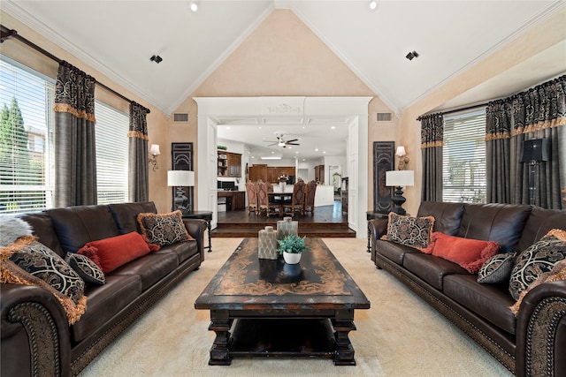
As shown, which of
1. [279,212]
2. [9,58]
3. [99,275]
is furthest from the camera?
[279,212]

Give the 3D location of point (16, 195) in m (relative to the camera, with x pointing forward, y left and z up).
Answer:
(2.43, 2.66, -0.07)

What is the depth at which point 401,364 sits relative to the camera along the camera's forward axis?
1.60m

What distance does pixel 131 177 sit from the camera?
4.05 metres

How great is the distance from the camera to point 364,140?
529cm

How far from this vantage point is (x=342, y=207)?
316 inches

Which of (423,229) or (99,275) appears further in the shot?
(423,229)

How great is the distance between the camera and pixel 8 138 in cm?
235

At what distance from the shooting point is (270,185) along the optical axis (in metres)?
7.62

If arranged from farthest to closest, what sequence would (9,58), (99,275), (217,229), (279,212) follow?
(279,212) > (217,229) > (9,58) > (99,275)

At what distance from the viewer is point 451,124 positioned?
4.47 m

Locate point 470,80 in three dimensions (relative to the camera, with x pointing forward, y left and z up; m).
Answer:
(3.50, -2.69, 1.55)

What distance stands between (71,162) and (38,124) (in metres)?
0.49

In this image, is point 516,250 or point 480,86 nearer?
point 516,250

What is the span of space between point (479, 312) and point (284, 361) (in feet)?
4.42

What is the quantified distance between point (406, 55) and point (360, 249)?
3408 millimetres

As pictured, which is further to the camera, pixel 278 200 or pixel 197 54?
pixel 278 200

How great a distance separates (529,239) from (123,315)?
3209 mm

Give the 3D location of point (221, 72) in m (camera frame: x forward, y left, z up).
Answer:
(5.24, 1.32, 2.49)

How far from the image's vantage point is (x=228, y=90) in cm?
527

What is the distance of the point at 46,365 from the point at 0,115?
7.95ft

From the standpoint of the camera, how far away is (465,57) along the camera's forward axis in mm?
3447

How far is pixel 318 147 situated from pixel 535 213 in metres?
8.97
